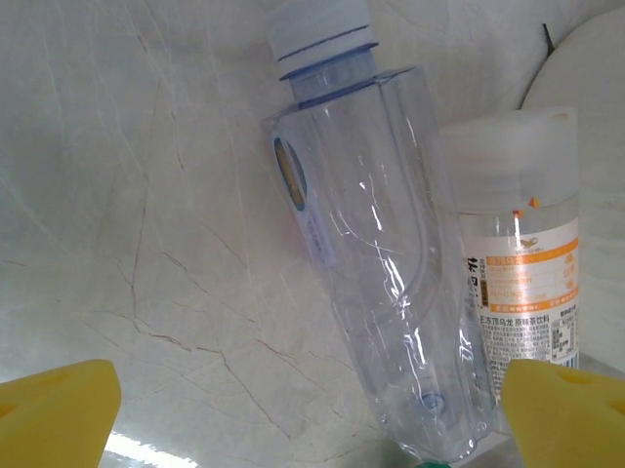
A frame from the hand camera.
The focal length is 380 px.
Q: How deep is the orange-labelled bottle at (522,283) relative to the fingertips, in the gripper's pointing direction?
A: 6.3 cm.
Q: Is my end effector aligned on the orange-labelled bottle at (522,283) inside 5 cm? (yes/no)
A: No.
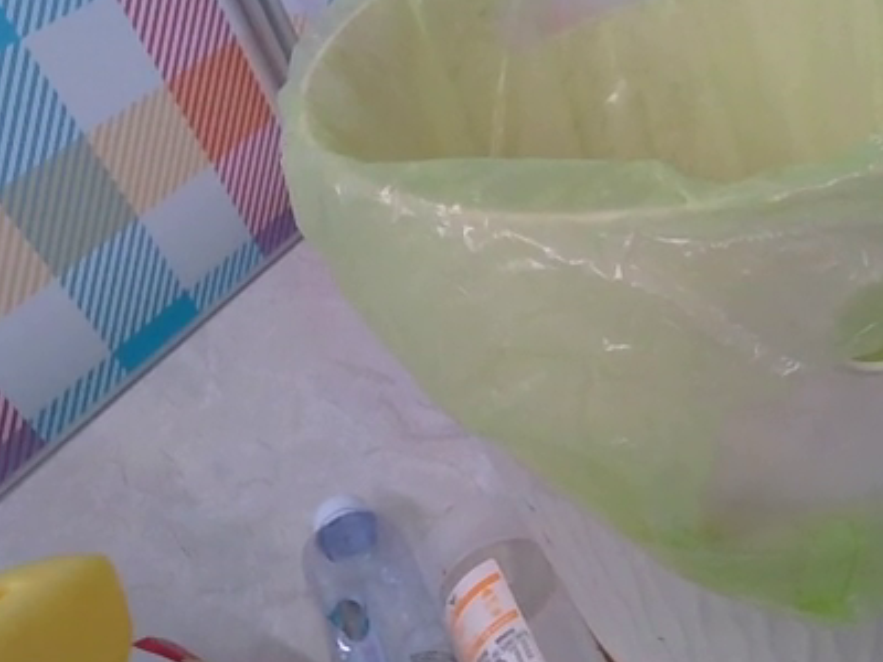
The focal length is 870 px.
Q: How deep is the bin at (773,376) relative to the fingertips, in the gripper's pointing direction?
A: 8.2 cm.
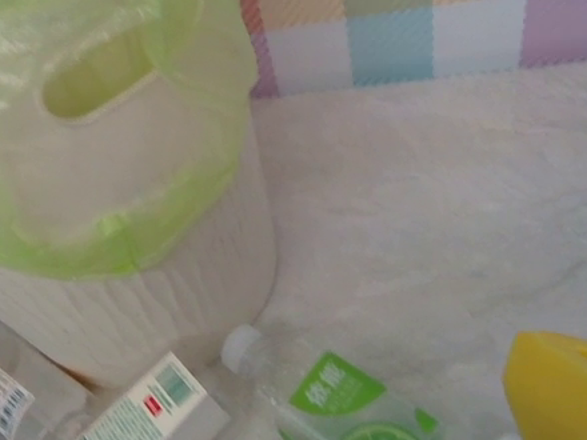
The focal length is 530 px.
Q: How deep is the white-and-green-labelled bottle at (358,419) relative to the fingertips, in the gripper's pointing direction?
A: 12.6 cm.
